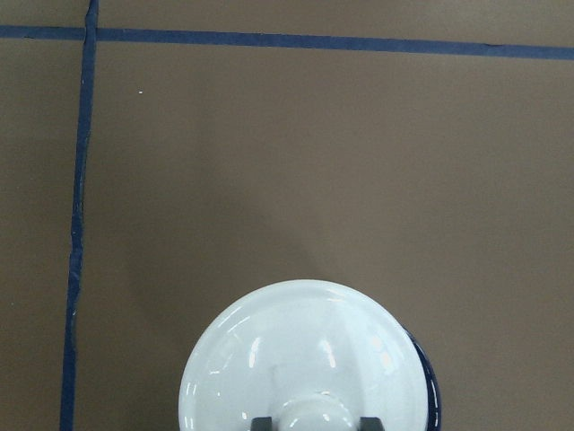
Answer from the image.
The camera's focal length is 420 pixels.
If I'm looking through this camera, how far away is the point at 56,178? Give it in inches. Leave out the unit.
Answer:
12.2
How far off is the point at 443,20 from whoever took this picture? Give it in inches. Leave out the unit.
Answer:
12.3
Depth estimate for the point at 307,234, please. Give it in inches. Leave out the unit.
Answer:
12.1
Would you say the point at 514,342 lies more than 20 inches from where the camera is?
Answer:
No.
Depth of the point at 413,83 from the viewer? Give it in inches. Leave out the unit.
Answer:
12.3
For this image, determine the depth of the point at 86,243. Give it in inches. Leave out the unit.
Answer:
12.1
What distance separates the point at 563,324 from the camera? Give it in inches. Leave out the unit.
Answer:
12.0
